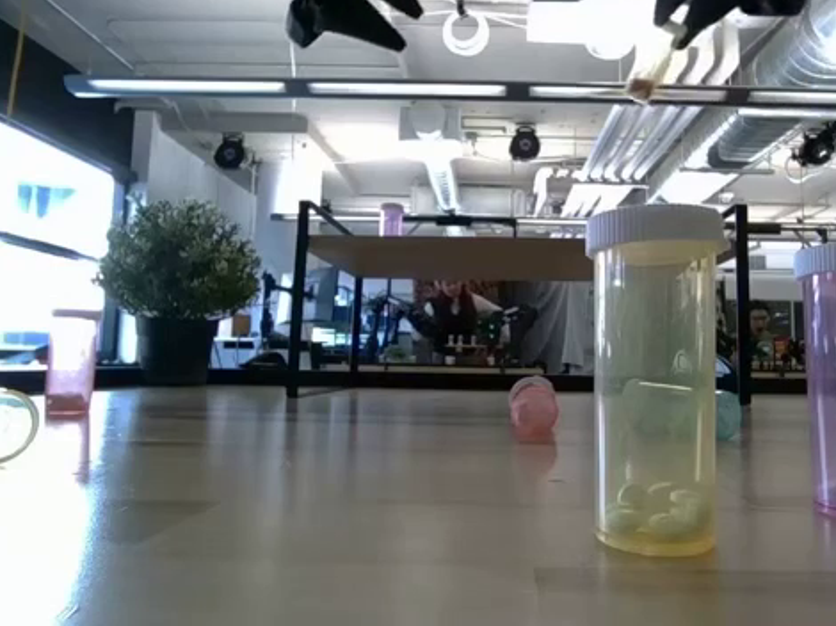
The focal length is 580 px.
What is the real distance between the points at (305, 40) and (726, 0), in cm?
36.1
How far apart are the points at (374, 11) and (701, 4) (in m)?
0.28
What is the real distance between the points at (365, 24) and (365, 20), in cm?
0.4
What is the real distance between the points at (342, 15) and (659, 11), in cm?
26.5
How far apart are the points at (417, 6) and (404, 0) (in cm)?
1.2
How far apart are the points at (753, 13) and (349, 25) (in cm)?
34.9
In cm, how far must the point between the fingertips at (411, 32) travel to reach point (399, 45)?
2.2
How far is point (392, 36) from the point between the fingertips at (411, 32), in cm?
2.5
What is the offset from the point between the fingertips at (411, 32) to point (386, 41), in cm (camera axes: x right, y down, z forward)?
-2.4, 0.2, 1.2
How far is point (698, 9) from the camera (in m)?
0.45
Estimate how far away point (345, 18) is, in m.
0.50
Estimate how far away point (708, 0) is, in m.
0.44
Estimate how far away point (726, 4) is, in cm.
43.8
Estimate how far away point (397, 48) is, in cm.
51.5
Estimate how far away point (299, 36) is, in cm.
53.3
